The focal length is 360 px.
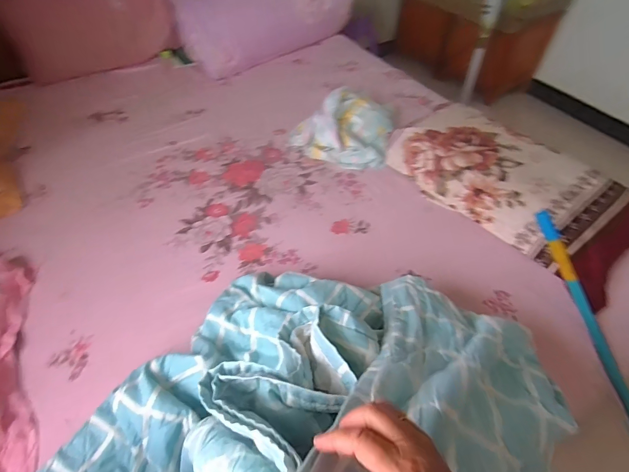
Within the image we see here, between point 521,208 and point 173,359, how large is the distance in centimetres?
84.6

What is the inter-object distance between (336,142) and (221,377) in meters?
0.788

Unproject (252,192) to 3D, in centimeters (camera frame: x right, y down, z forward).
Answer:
(-18.1, -12.6, 103.9)

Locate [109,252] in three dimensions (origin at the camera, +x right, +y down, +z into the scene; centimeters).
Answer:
(-52.7, 4.1, 92.0)

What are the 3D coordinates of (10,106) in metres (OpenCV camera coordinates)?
(-1.155, -0.492, 1.362)

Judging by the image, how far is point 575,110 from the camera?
6.899 feet

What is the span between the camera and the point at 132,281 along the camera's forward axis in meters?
0.861

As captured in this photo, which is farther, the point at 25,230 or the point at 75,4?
the point at 75,4

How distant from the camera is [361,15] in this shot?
1.902 m

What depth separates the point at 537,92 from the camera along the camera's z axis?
2200 millimetres

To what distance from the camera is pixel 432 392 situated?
42.6 cm

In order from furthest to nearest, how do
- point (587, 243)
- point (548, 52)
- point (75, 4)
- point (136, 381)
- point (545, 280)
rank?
1. point (548, 52)
2. point (75, 4)
3. point (545, 280)
4. point (587, 243)
5. point (136, 381)

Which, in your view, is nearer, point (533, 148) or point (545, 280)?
point (545, 280)

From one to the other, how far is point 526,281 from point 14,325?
3.884ft

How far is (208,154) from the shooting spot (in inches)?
45.43

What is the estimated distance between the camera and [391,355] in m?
0.507

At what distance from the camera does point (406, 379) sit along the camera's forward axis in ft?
1.535

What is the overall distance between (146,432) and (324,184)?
2.352ft

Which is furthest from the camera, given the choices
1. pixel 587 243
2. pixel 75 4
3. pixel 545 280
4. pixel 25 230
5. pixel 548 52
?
pixel 548 52

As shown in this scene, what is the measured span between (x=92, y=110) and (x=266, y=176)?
0.808m

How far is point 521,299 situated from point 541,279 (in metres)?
0.072

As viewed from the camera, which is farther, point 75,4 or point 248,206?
point 75,4

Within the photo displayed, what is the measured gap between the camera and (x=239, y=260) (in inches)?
35.24
